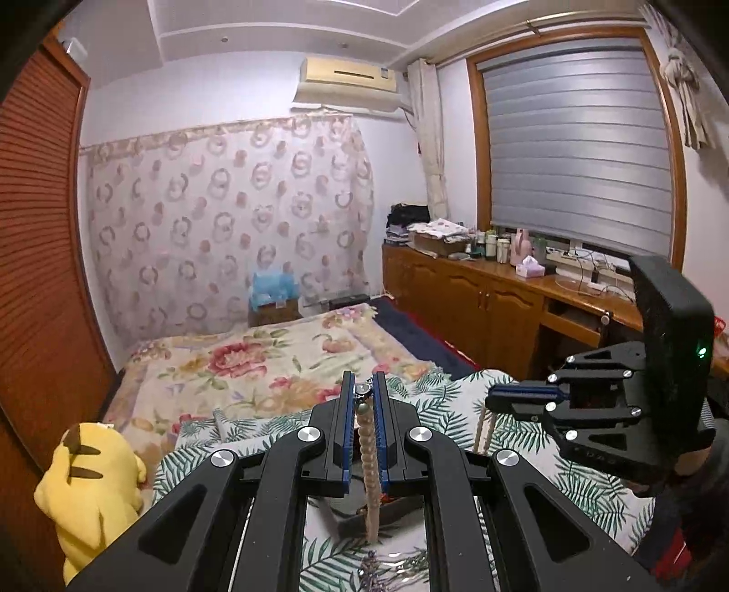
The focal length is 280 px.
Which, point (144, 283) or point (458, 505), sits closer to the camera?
point (458, 505)

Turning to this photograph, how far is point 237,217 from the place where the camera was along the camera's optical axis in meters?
1.832

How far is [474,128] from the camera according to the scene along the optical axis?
1.697 m

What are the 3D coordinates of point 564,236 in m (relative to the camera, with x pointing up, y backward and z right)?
(0.464, -1.399, 1.266)

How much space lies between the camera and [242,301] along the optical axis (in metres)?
2.034

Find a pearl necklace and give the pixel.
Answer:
(370, 478)

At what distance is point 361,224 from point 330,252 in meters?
0.357

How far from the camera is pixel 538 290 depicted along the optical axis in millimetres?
1213

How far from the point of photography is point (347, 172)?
81.80 inches

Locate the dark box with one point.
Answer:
(351, 517)

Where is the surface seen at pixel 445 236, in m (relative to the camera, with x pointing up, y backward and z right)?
(0.484, -1.754, 0.536)

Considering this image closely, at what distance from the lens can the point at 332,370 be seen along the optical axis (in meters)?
1.076

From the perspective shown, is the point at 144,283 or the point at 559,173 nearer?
the point at 559,173

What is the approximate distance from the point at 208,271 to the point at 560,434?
216.5 cm

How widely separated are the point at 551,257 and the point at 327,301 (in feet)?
5.714

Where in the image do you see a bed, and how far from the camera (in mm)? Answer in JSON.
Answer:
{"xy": [255, 355], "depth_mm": 1186}

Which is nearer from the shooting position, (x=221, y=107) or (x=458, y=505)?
(x=458, y=505)

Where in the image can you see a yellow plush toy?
(91, 478)

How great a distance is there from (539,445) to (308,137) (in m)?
2.282

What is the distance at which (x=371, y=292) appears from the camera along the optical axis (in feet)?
8.216

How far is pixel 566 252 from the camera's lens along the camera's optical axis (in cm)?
141.3
